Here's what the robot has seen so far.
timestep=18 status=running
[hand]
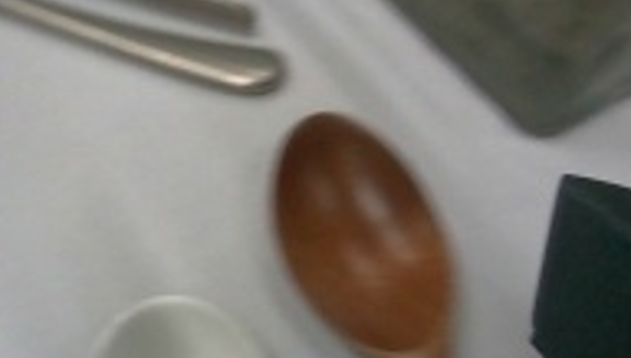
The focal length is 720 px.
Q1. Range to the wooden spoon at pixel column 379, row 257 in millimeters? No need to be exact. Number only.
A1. 177

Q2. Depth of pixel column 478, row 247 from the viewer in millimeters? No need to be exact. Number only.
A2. 199

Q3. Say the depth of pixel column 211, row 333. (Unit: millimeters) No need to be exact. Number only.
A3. 161

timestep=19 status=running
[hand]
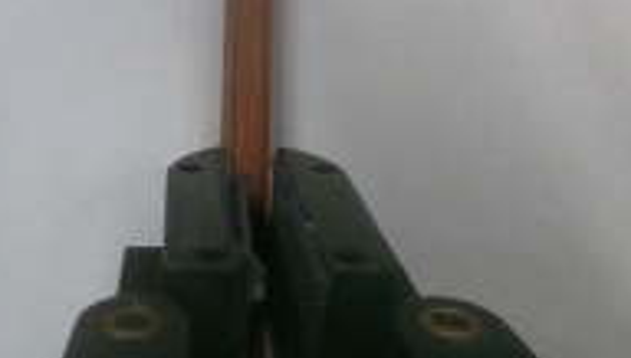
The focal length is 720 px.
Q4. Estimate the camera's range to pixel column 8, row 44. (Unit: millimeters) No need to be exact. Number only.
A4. 129

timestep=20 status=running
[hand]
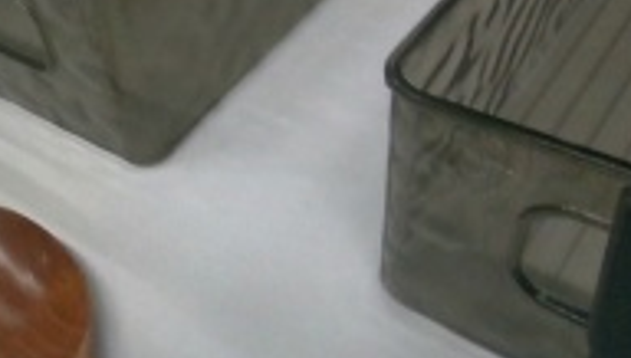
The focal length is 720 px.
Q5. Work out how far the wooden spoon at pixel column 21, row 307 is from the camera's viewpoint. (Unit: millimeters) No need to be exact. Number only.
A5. 186

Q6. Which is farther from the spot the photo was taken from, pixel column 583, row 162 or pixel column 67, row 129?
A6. pixel column 67, row 129

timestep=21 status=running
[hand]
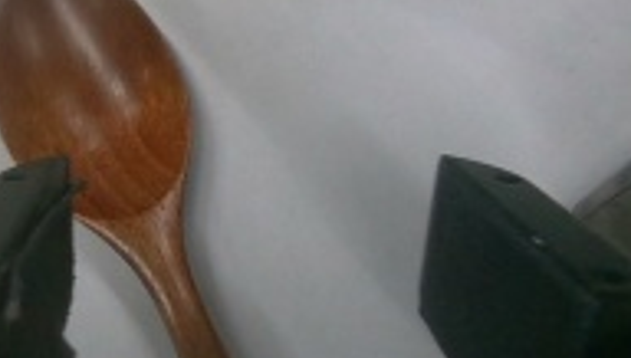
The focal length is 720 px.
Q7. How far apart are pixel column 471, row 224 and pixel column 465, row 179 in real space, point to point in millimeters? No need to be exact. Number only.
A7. 6

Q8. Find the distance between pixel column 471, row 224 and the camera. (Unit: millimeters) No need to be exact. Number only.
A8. 92

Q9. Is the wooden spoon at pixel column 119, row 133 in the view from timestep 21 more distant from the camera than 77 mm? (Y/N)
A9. Y

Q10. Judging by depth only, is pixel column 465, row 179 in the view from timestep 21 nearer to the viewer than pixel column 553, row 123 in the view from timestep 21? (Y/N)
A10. Y

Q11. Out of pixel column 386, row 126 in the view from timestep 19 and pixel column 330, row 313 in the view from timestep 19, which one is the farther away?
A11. pixel column 386, row 126 in the view from timestep 19

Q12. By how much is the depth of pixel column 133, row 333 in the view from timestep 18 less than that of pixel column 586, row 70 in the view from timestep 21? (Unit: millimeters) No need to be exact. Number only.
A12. 29

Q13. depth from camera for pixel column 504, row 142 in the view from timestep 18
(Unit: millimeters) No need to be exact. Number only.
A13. 219

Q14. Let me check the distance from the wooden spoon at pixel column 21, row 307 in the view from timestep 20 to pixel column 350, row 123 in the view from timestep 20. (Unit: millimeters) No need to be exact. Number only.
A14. 126

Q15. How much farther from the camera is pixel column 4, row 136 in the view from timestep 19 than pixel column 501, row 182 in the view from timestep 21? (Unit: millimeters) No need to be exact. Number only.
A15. 28

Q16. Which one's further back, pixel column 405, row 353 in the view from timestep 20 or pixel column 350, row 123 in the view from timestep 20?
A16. pixel column 350, row 123 in the view from timestep 20

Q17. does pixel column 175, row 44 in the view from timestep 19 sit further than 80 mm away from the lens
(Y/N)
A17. Y

